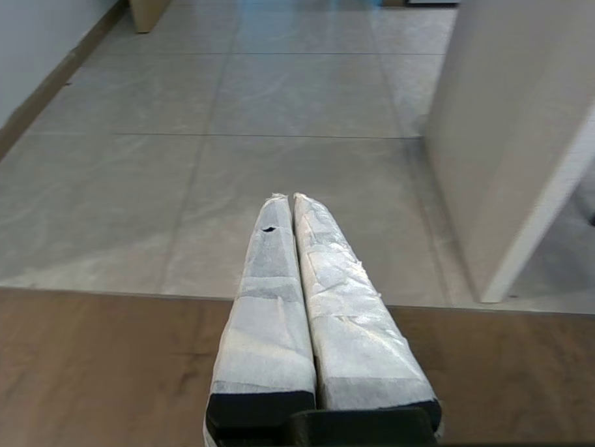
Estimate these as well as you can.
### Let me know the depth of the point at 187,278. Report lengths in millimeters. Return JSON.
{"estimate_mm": 906}

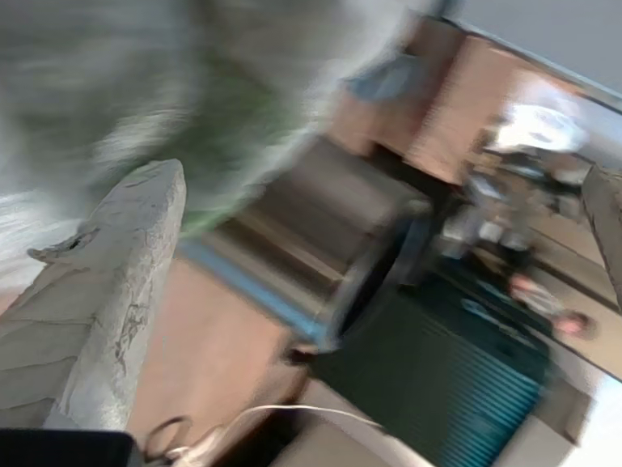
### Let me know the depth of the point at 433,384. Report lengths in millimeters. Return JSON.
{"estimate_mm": 1412}

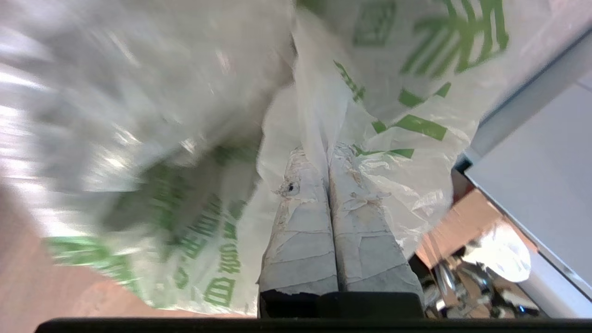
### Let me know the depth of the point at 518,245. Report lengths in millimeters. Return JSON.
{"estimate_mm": 910}

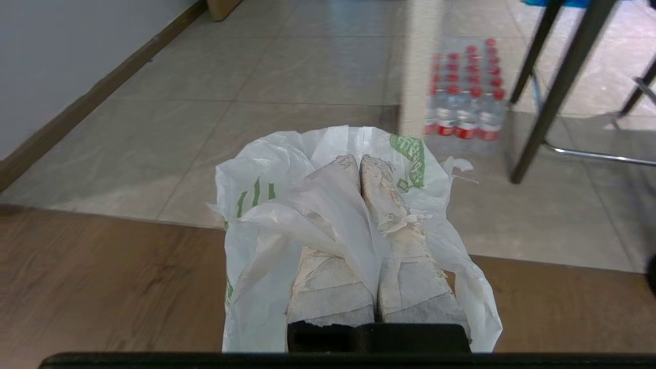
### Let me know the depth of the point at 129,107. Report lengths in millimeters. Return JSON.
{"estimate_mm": 1378}

